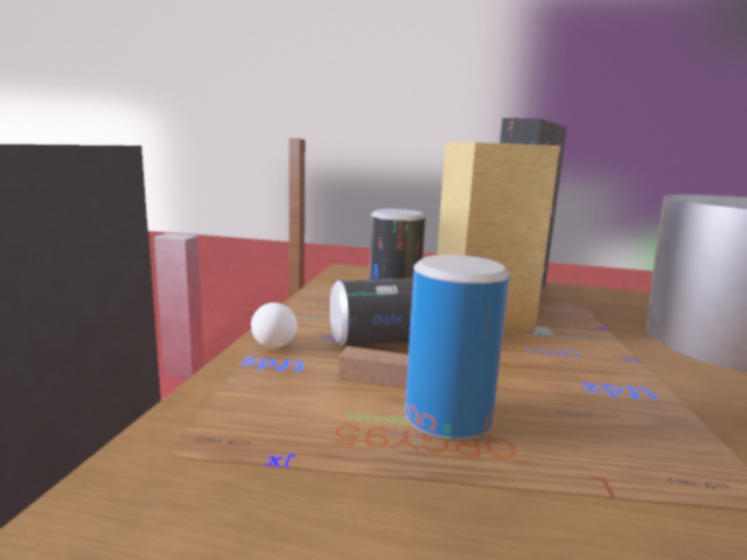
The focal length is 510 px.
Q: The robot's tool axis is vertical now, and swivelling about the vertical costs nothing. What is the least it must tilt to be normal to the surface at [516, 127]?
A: 90°
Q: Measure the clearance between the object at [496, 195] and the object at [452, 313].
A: 13.4 cm
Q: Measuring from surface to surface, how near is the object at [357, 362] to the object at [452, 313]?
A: 1.2 cm
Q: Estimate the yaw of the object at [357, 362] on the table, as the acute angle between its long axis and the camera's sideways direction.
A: 13°
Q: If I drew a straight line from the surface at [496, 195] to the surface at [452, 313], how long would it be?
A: 22.5 cm
